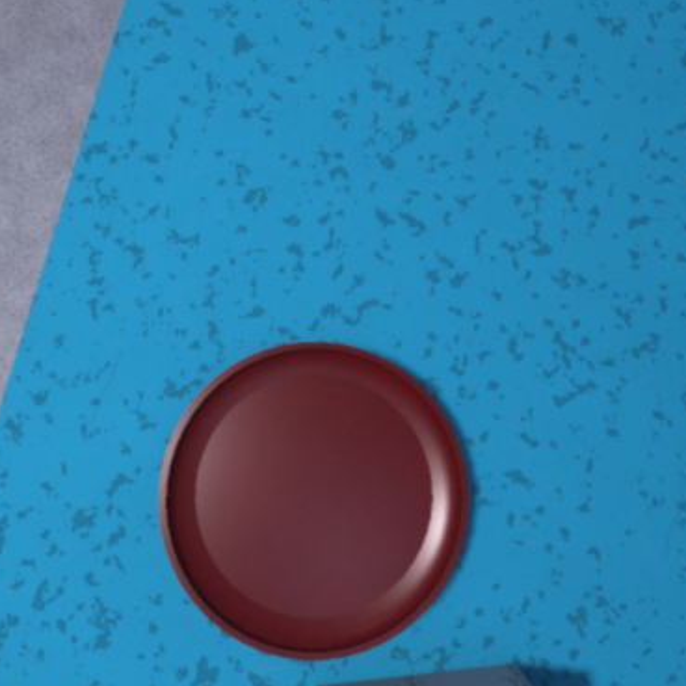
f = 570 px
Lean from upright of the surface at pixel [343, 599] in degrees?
90 degrees
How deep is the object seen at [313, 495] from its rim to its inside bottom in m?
0.011 meters
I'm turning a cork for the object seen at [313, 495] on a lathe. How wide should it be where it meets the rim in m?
0.185 meters
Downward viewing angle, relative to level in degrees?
82 degrees
